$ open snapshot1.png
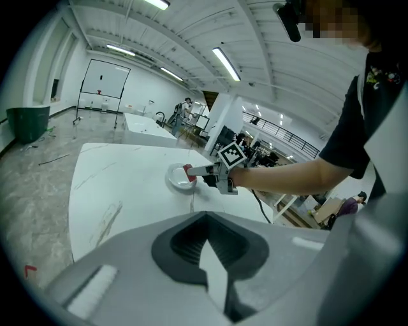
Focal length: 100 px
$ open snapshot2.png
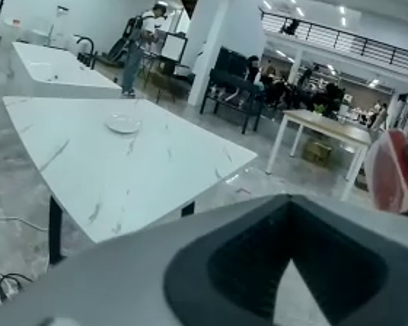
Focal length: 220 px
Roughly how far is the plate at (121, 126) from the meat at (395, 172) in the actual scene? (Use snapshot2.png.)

0.86 metres

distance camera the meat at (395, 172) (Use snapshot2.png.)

0.13 metres

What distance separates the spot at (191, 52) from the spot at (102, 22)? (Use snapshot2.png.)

2.48 metres

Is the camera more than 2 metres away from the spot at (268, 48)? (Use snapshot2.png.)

yes

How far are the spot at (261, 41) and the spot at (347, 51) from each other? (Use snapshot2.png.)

2.36 metres

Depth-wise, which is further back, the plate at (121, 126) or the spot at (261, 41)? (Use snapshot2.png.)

the spot at (261, 41)

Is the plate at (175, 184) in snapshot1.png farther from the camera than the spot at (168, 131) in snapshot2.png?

no

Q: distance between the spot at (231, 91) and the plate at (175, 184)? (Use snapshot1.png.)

4.60 metres

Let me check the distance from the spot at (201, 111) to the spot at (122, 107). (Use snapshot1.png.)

4.41 metres

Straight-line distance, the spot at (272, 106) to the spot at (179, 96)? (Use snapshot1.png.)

4.96 metres

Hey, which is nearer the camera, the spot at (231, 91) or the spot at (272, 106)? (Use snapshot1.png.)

the spot at (272, 106)

